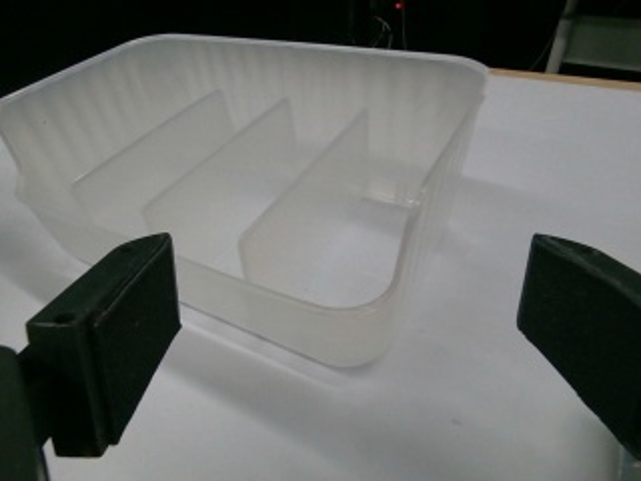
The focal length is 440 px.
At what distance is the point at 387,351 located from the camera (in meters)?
0.20

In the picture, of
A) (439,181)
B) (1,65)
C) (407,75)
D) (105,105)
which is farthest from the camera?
(1,65)

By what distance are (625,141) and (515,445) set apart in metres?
0.26

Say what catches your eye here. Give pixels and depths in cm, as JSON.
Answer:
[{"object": "container", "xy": [135, 91], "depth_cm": 27.1}]

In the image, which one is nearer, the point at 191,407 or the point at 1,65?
the point at 191,407

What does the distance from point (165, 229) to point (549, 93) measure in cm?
34.8

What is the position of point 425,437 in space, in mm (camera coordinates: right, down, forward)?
(41, 77, 171)

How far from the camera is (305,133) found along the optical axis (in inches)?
10.95

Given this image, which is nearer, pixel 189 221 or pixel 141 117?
pixel 189 221

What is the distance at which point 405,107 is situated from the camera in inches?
9.43

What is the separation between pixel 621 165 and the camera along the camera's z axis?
29.6cm

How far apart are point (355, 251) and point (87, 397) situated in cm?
19.7

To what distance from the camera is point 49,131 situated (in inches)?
9.19

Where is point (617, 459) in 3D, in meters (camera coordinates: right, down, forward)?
(0.108, 0.080, 0.160)

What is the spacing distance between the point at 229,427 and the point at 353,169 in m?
0.15

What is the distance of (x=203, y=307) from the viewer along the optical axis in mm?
212

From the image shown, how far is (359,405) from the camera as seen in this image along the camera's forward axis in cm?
18.3

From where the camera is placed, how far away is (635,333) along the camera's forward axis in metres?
0.07
